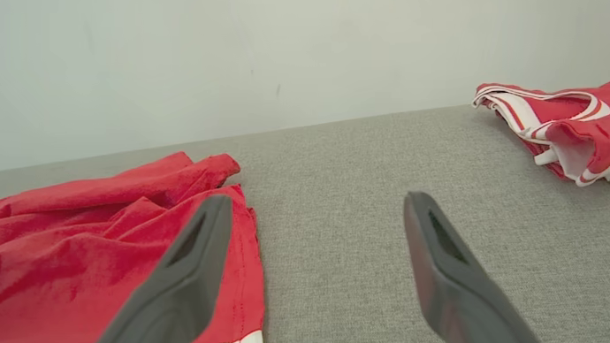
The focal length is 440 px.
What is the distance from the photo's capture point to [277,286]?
0.267 metres

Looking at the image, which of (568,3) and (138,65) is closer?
(568,3)

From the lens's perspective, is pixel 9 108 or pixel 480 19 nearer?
pixel 480 19

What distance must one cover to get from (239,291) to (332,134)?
24.3cm

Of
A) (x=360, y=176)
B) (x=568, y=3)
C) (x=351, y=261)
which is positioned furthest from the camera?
(x=568, y=3)

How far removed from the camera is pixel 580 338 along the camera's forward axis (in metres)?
0.199

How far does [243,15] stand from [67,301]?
491 mm

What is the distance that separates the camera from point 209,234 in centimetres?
9.5

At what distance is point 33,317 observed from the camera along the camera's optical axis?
0.269 m

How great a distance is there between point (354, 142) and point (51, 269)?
0.274 m

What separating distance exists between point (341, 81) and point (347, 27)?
7.9 cm

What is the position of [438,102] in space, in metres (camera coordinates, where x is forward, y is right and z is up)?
(0.672, 0.207, 0.107)

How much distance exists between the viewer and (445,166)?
1.154 ft

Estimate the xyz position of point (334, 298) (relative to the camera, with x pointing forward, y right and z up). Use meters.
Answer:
(0.252, 0.017, -0.075)

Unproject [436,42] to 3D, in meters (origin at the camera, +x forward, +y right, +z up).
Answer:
(0.636, 0.192, 0.189)

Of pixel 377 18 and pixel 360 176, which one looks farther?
pixel 377 18

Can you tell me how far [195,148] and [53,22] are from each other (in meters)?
0.381

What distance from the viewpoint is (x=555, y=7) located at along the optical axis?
59.3cm

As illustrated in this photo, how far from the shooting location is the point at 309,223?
0.315 m

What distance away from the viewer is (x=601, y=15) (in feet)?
1.932

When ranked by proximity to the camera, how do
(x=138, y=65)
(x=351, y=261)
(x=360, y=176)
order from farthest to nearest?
(x=138, y=65) → (x=360, y=176) → (x=351, y=261)

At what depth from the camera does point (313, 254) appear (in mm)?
287

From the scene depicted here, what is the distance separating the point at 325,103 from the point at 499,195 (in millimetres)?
426
